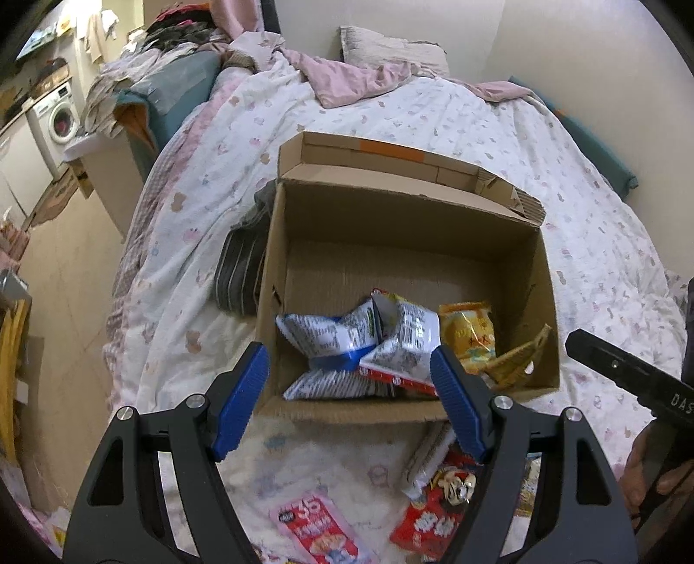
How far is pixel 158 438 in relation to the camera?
5.5 cm

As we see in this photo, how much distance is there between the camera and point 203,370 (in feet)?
0.804

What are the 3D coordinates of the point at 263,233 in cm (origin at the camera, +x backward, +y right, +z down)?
(-28.8, -9.6, -5.1)

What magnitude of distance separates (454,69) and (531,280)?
162.7 centimetres

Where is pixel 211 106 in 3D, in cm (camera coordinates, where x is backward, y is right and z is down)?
(-35.1, -24.1, -30.3)

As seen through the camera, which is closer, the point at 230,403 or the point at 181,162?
the point at 230,403

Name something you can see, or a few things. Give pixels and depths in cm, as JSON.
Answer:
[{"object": "open cardboard box", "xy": [403, 260], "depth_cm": 31.7}]

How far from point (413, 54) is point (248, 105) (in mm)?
1198

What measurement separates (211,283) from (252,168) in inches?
8.79

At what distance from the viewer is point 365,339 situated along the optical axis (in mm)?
229

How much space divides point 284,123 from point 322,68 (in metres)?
0.363

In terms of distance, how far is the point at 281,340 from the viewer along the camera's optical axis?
0.251m

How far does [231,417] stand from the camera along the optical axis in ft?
0.233

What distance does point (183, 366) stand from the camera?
0.240m

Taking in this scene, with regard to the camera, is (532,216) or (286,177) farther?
(532,216)

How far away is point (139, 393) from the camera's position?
0.220m

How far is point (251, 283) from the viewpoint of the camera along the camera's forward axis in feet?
0.910

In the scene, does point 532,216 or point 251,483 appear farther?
point 532,216
